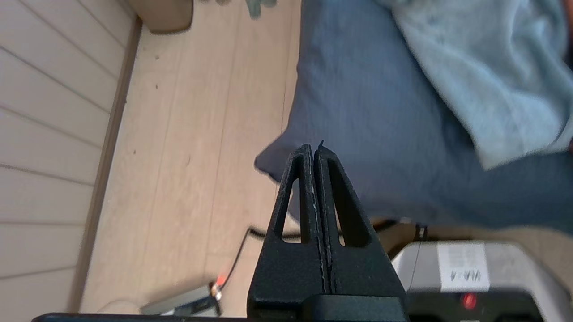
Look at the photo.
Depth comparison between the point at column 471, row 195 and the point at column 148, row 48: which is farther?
The point at column 148, row 48.
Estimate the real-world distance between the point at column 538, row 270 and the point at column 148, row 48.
About 1.546 m.
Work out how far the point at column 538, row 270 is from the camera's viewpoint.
About 0.639 m.
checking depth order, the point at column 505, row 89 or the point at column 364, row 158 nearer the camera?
The point at column 505, row 89.
